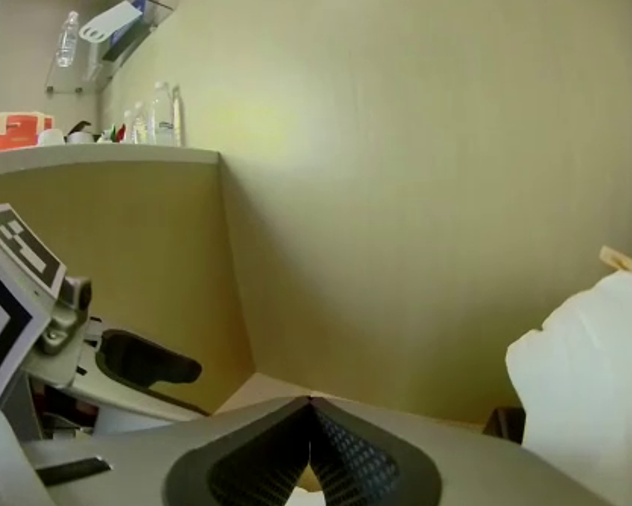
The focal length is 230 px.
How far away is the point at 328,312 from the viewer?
0.432m

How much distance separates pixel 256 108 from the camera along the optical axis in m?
0.399

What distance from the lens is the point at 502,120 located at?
0.247 metres

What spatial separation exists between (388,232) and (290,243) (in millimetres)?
181

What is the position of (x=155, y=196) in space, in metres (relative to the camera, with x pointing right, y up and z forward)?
(-0.269, 0.102, 0.341)

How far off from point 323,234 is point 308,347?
0.252 meters

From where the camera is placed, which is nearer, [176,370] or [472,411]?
[176,370]

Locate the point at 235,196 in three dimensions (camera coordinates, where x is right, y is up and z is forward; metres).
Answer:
(-0.166, 0.120, 0.463)

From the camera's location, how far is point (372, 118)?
32.4 cm

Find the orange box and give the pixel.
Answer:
(14, 132)

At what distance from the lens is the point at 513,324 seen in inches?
11.29

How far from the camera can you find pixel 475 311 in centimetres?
31.3

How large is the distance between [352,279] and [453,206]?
198 mm

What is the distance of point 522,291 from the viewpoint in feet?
0.903

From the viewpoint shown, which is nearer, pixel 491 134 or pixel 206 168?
pixel 491 134

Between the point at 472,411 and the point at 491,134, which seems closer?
the point at 491,134

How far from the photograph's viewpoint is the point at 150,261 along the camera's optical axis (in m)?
0.339

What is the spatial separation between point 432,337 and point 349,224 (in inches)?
9.34
